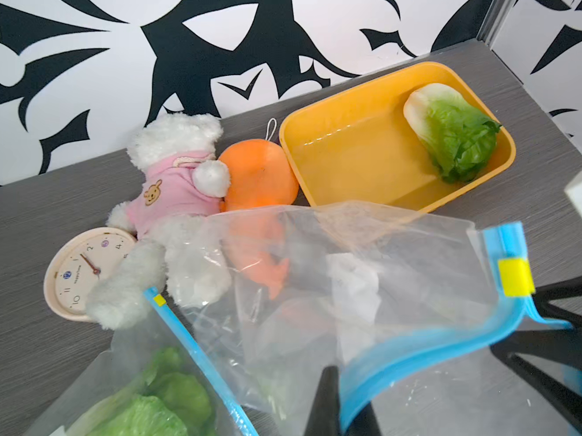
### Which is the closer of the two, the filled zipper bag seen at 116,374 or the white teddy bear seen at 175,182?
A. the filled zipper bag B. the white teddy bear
A.

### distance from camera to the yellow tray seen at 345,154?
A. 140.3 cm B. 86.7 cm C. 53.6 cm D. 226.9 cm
C.

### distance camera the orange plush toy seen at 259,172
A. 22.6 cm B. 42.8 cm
B.

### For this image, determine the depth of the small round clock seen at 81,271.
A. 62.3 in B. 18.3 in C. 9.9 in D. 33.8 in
B.

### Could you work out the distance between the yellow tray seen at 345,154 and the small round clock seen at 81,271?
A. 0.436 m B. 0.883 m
A.

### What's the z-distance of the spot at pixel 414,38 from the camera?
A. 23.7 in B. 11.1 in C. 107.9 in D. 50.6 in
A.

